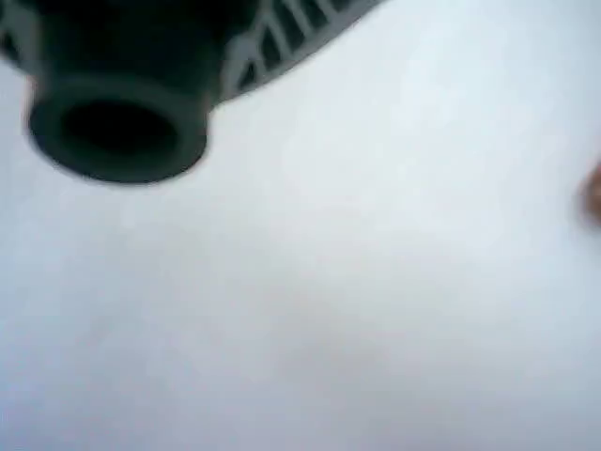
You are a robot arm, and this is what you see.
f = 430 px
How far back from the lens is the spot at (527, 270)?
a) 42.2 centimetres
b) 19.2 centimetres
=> b)
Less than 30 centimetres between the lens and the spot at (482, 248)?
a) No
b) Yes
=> b)
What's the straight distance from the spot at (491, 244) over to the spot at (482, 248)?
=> 0.4 centimetres
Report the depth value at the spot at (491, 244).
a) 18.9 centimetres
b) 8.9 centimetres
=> a)
